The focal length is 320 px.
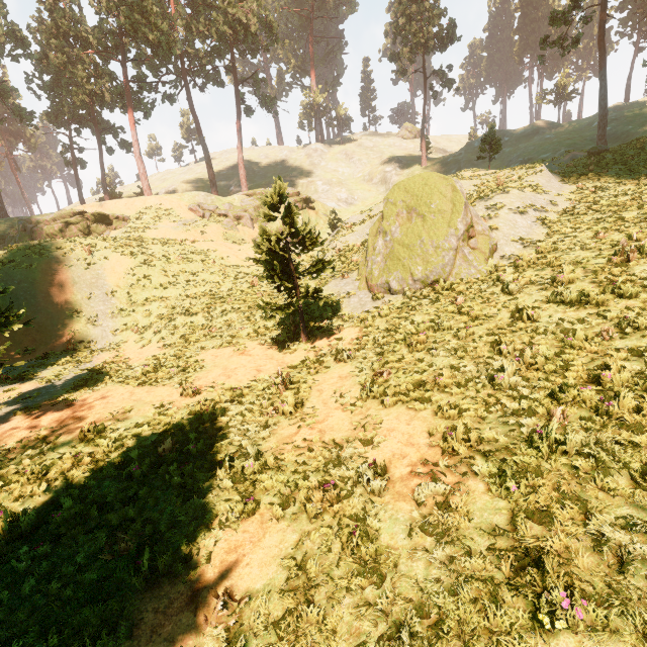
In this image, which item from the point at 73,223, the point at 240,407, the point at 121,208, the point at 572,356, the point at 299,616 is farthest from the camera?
the point at 121,208

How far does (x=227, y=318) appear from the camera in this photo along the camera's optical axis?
16.9 meters

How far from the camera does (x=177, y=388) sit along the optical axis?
10625mm

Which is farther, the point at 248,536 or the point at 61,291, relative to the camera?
the point at 61,291

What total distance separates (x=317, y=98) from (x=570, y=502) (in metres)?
75.6

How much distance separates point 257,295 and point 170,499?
13289mm

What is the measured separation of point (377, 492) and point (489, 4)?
10859cm

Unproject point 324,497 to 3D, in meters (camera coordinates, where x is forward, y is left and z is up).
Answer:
(5.40, -0.01, -2.91)

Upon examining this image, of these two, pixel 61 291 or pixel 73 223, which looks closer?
pixel 61 291

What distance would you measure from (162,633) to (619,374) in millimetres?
8077

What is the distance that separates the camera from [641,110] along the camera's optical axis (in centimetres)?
3108

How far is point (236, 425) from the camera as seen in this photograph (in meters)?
8.12

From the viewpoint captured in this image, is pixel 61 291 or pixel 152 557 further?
pixel 61 291

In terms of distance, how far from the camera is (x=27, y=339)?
17.8 meters

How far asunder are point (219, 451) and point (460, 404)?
5.38 m

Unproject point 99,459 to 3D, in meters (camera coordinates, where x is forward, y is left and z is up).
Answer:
(7.34, 5.08, -3.09)

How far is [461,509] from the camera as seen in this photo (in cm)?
439

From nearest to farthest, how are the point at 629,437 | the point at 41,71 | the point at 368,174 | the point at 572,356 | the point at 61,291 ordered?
the point at 629,437, the point at 572,356, the point at 61,291, the point at 41,71, the point at 368,174

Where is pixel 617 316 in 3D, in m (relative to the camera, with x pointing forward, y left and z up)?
(7.71, -7.00, 0.16)

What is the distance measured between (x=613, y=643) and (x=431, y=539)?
1781 mm

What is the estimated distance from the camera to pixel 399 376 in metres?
8.62

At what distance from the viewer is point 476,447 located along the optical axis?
551 centimetres

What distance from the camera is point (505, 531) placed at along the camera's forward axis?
4.04m
